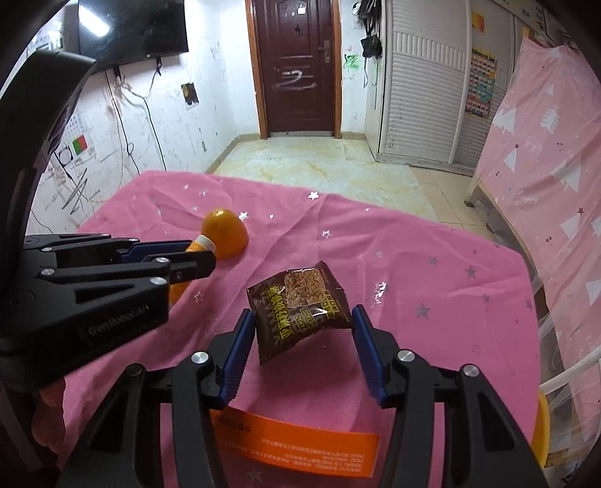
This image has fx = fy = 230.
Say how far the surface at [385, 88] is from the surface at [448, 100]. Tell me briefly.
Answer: About 58.8 cm.
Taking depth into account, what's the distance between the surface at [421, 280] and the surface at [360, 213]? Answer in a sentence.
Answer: It's about 8.6 cm.
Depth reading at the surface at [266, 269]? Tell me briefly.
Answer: About 17.2 cm.
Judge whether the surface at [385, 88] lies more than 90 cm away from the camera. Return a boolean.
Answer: true
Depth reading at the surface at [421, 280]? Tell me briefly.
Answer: About 15.8 cm.
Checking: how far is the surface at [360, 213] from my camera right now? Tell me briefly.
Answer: Maybe 20.9 cm.
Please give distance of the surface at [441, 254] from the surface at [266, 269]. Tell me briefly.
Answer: 14.7 cm or so.
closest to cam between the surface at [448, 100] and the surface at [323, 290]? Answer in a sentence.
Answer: The closer one is the surface at [323, 290].
